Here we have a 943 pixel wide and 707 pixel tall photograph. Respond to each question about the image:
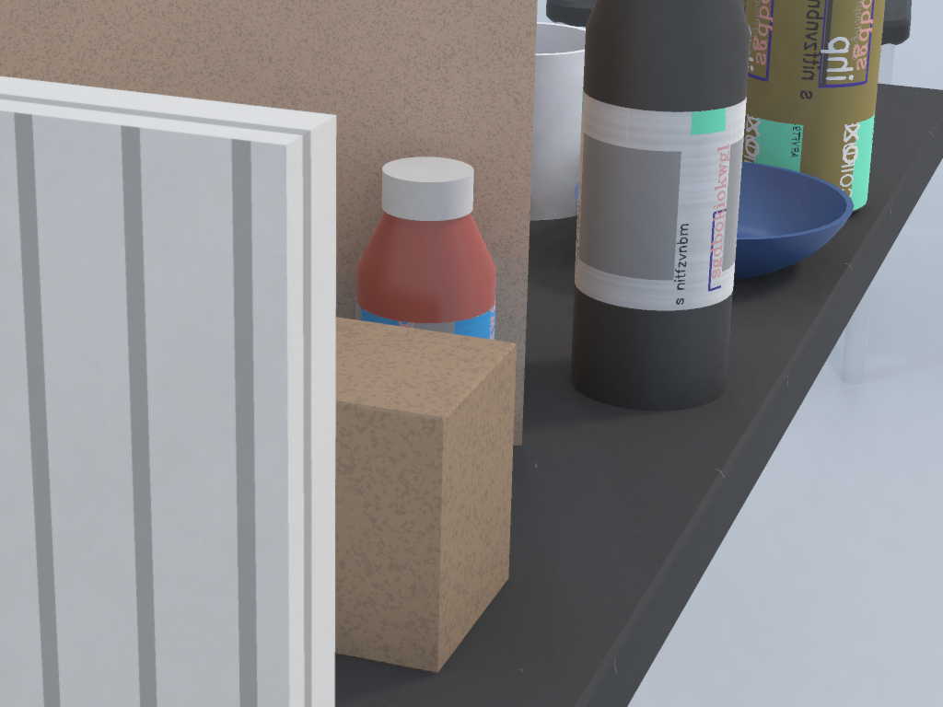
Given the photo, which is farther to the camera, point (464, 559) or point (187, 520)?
point (464, 559)

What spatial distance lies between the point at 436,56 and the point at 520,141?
42 millimetres

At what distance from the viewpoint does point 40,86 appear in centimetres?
37.1

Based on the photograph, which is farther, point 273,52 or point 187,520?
point 273,52

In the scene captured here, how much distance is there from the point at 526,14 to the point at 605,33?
0.195ft

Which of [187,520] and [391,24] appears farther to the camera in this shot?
[391,24]

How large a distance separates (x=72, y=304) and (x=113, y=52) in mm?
374

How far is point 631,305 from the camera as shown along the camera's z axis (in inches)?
32.05

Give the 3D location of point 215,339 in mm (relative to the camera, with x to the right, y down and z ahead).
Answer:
(-41, -2, 357)

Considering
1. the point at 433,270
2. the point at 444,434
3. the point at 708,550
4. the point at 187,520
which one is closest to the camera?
the point at 187,520

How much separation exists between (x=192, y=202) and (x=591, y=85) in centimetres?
46.6

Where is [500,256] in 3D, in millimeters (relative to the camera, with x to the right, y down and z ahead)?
(10, -34, 767)

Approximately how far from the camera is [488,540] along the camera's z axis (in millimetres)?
666

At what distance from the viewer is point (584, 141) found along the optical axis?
813 millimetres

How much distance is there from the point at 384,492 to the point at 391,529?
1.1 centimetres

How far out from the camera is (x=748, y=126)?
1.05 m

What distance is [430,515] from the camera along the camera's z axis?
0.62 metres

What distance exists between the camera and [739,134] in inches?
31.73

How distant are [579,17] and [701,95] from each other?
1910mm

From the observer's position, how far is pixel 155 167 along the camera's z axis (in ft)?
1.15

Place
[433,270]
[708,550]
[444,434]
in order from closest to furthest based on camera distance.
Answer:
[444,434] → [433,270] → [708,550]

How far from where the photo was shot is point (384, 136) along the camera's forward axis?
2.448 feet

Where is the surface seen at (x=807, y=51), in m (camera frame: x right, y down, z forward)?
(0.155, -0.140, 1.021)
